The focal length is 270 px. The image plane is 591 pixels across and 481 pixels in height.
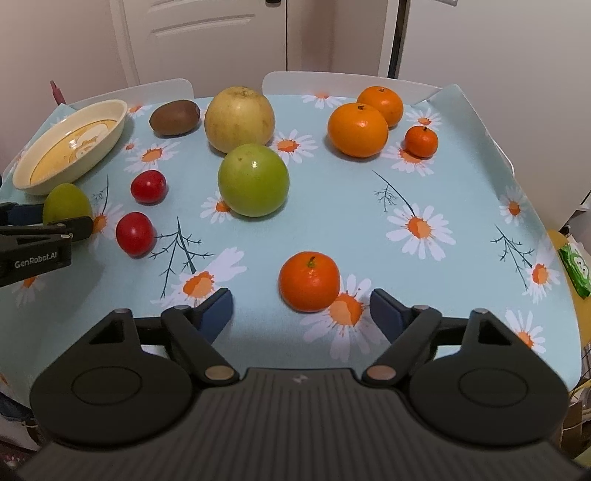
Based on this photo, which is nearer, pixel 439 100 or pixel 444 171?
pixel 444 171

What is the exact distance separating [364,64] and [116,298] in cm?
56.4

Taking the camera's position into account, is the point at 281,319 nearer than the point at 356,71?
Yes

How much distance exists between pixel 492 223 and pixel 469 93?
331 millimetres

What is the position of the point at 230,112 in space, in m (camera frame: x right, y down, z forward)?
(-0.062, -0.104, 0.230)

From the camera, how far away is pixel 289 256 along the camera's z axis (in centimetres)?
19.5

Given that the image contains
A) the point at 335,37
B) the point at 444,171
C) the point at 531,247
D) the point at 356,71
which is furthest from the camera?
the point at 335,37

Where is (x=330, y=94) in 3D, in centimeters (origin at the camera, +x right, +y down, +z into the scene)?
(4.5, -18.6, 35.6)

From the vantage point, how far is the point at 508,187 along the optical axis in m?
0.220

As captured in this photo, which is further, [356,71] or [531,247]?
[356,71]

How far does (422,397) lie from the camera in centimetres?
4.5

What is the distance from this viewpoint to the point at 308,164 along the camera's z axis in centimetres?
26.2

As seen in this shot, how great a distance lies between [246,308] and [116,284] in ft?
0.346

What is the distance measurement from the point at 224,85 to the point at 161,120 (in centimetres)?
105.8

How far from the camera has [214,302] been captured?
0.121m

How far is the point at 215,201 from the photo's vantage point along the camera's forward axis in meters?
0.228

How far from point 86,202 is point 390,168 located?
0.291m

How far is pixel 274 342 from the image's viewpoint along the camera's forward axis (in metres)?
0.155

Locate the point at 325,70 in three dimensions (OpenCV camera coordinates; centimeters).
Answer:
(12.1, -71.2, 110.6)

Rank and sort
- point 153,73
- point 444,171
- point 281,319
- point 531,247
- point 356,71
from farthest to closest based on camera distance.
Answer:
point 153,73, point 356,71, point 444,171, point 531,247, point 281,319

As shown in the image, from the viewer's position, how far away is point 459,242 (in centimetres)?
20.3

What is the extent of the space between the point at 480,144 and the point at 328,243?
8.88 inches

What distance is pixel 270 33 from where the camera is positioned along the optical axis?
969mm
